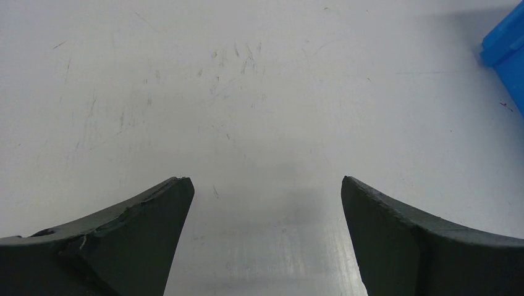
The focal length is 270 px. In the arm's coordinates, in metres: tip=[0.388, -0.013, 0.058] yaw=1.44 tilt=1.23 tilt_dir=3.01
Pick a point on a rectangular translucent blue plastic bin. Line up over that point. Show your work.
Rectangular translucent blue plastic bin: pixel (503, 42)
Going straight down, the gripper lands at: (262, 199)
Offset right in the image ≈ 0.210 m
Offset up in the image ≈ 0.137 m
Image right, in the arm's axes = (cos(yaw), sin(yaw)) = (cos(1.44), sin(1.44)) = (0.130, 0.991)
Image up, in the arm's axes = (-sin(yaw), cos(yaw)) = (-0.991, 0.130)
Move = offset right × image right + offset up × image up = 0.210 × (0.130, 0.991) + 0.137 × (-0.991, 0.130) = (-0.108, 0.226) m
Goal = tip + move = (0.388, -0.013) + (-0.108, 0.226) = (0.280, 0.213) m
Length of the move = √((-0.108)² + 0.226²) = 0.250 m
Already lined up (within 0.02 m)? 0.250 ≥ 0.02, so no
